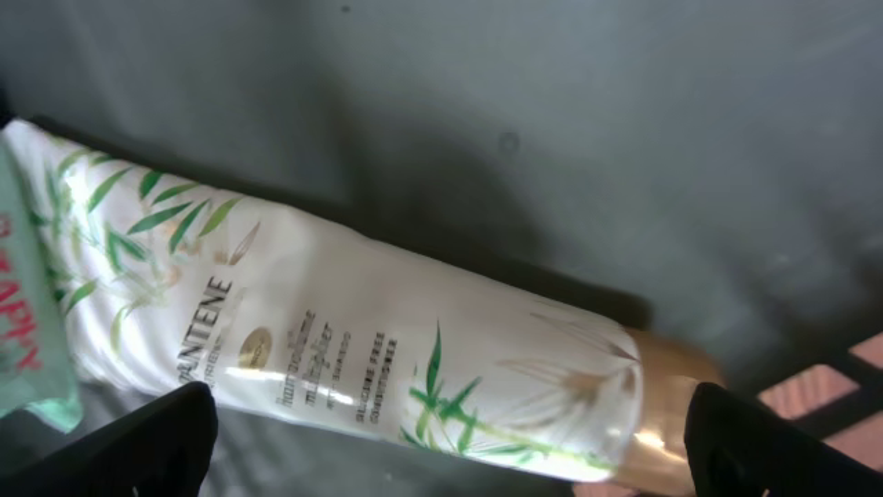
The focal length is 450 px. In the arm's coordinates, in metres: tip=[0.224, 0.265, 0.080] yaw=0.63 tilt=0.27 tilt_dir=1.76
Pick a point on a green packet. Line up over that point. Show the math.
Green packet: pixel (37, 381)
Where the gripper would land: (429, 362)
Gap right in the image ≈ -0.103 m
Gap up in the image ≈ -0.008 m
Image right, in the arm's axes = (cos(yaw), sin(yaw)) = (cos(0.63), sin(0.63)) = (0.808, 0.589)
Image up, in the arm's axes = (-sin(yaw), cos(yaw)) = (-0.589, 0.808)
Move = gap right × image right + gap up × image up = -0.103 × (0.808, 0.589) + (-0.008) × (-0.589, 0.808) = (-0.079, -0.067) m
New position = tip + move = (0.224, 0.265) + (-0.079, -0.067) = (0.145, 0.198) m
Distance to move = √((-0.079)² + (-0.067)²) = 0.104 m
Lined up already (within 0.02 m)? 0.104 ≥ 0.02, so no
